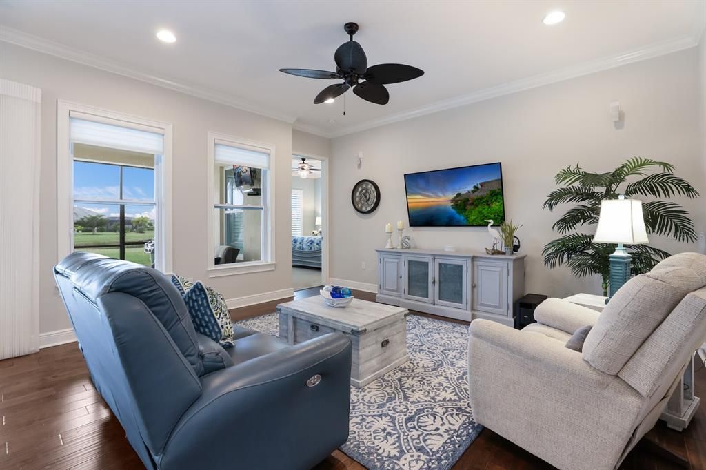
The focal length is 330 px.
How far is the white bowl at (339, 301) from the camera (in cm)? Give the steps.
Edge pixels: (320, 296), (351, 302)
Physical size ≈ 26.8 cm
Apparent size = sqrt((351 - 320)^2 + (302 - 296)^2) = 32 px
Depth = focal length * physical size / apparent size = 330 * 26.8 / 32 = 276.4 cm
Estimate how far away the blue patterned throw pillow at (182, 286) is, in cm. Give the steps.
Edge pixels: (171, 275), (190, 289)
Physical size ≈ 12.7 cm
Apparent size = sqrt((190 - 171)^2 + (289 - 275)^2) = 24 px
Depth = focal length * physical size / apparent size = 330 * 12.7 / 24 = 174.6 cm
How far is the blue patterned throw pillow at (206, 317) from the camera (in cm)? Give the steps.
Edge pixels: (197, 281), (224, 347)
Physical size ≈ 34.5 cm
Apparent size = sqrt((224 - 197)^2 + (347 - 281)^2) = 71 px
Depth = focal length * physical size / apparent size = 330 * 34.5 / 71 = 160.4 cm
